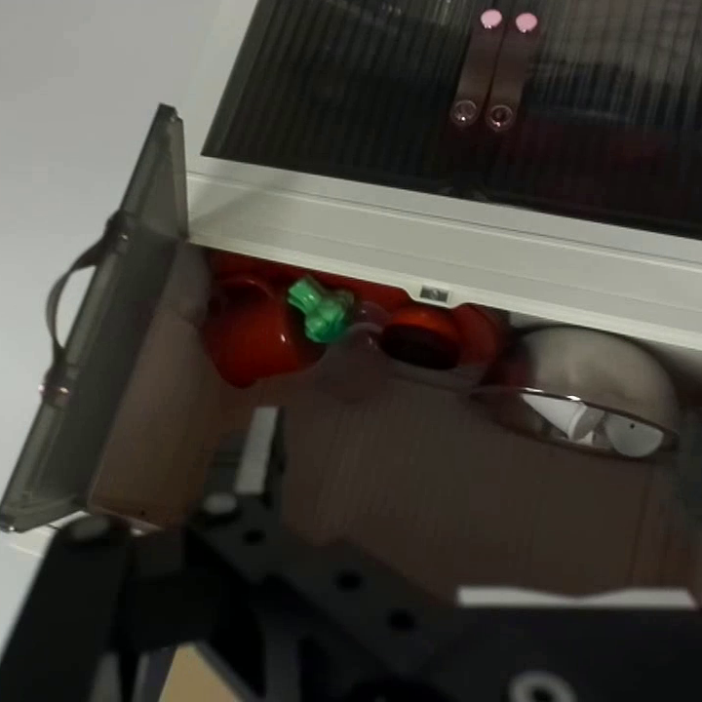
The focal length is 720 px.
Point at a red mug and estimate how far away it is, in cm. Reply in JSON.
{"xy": [259, 347], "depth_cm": 62.3}
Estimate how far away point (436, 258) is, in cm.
46.5
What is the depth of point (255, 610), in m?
0.103
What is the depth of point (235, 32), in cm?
54.6
